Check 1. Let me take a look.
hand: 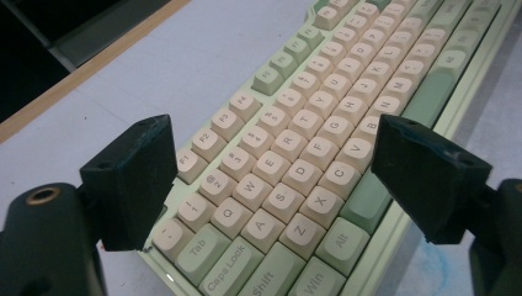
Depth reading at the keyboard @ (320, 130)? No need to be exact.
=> Somewhere near 17 centimeters.
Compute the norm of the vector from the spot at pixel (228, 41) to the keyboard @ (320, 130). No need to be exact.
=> It comes to 20 centimeters.
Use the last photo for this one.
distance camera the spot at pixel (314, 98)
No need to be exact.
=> Its depth is about 18 centimeters.
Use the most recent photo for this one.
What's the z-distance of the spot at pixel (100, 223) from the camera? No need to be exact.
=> Around 7 centimeters.
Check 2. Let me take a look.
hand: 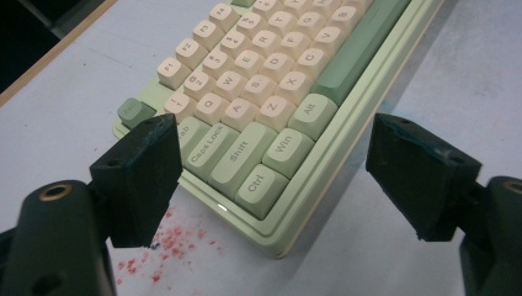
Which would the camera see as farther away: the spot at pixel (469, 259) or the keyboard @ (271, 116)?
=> That's the keyboard @ (271, 116).
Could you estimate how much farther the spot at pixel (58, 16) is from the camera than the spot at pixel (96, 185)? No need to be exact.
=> Around 122 centimeters deeper.
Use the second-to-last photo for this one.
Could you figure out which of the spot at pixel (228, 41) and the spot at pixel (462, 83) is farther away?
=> The farther one is the spot at pixel (228, 41).
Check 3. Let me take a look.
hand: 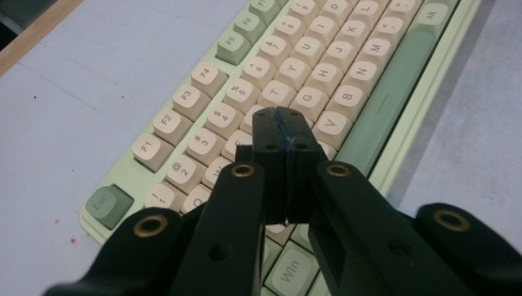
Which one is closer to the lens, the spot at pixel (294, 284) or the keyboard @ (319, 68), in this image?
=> The spot at pixel (294, 284) is in front.
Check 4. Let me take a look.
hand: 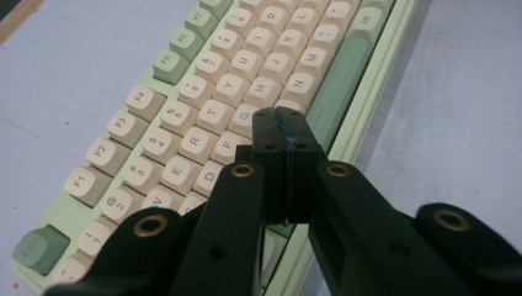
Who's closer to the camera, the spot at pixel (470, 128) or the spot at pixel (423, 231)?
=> The spot at pixel (423, 231) sits closer.
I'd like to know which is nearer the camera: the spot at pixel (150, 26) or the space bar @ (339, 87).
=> It looks like the space bar @ (339, 87) is nearer.
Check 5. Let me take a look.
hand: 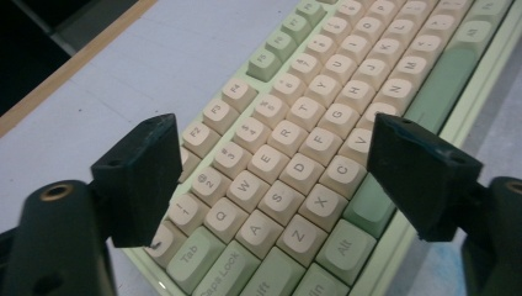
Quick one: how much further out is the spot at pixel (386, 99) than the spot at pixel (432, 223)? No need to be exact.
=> by 7 centimeters
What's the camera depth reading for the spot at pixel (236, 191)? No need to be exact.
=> The spot at pixel (236, 191) sits about 14 centimeters away.
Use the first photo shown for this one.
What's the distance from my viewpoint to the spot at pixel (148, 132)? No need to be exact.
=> The camera is 9 centimeters from the spot at pixel (148, 132).
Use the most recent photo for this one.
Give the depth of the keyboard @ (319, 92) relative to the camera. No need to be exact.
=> That's 16 centimeters.
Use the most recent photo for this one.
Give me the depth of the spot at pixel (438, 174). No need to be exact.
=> Roughly 7 centimeters from the viewpoint.
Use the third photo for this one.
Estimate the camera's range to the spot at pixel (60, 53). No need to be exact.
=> It's about 28 centimeters away.
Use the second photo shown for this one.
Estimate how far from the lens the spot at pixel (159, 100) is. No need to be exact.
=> Roughly 18 centimeters.
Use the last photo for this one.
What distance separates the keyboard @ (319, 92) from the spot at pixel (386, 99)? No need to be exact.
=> It comes to 4 centimeters.
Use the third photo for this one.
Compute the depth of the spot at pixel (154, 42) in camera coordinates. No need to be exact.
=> Roughly 26 centimeters.
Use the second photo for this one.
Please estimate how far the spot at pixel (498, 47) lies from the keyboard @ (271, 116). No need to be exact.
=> About 13 centimeters apart.
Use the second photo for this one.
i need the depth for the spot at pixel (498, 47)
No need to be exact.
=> It's about 15 centimeters away.
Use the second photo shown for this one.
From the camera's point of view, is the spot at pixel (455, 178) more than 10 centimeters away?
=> no
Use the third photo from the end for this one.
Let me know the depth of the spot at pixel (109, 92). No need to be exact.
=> 24 centimeters.
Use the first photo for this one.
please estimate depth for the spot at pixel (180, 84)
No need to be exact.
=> 29 centimeters from the camera.
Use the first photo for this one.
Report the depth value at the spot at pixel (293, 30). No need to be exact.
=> Somewhere near 29 centimeters.
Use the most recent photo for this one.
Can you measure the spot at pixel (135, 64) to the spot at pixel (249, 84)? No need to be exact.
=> Roughly 18 centimeters in a straight line.
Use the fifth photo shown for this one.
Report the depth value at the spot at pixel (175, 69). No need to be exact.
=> The spot at pixel (175, 69) sits about 27 centimeters away.
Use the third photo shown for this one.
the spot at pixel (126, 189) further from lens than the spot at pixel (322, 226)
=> yes
